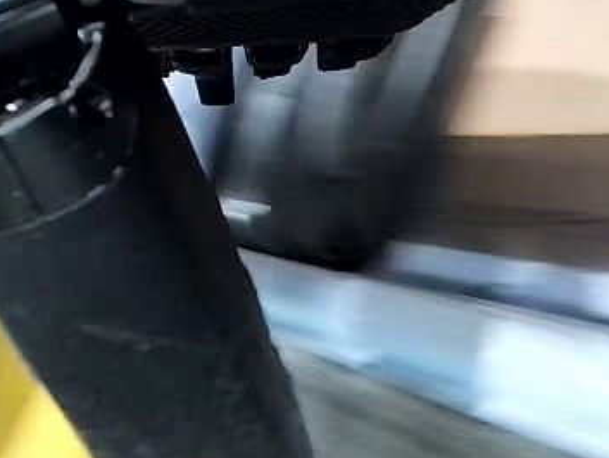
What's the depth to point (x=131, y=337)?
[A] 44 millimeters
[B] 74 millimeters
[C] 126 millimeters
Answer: B
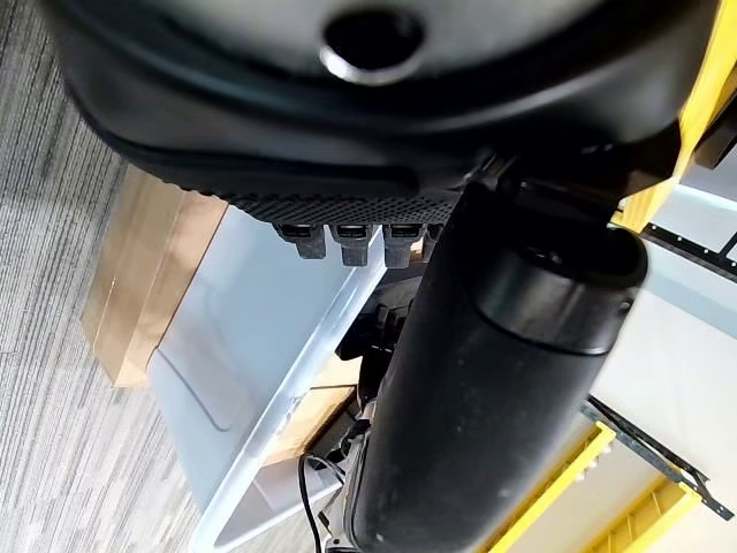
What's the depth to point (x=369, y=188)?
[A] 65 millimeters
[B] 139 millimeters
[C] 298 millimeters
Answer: A
